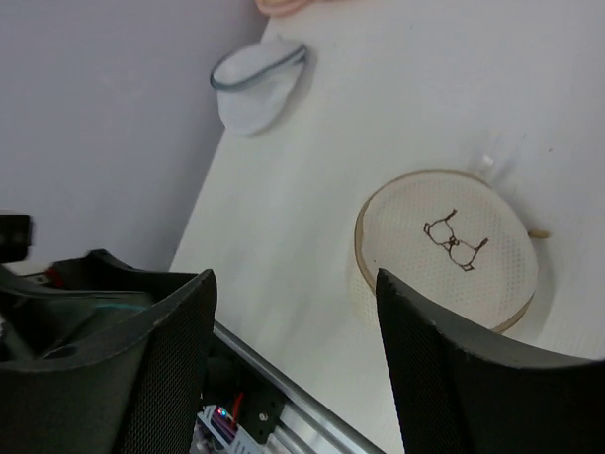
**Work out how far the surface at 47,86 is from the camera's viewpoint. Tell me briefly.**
Estimated at 22.2 inches.

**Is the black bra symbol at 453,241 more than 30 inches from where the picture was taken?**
no

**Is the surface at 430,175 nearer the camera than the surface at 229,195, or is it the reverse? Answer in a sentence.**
The surface at 430,175 is closest.

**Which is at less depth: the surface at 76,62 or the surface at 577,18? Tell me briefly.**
Should be the surface at 577,18.

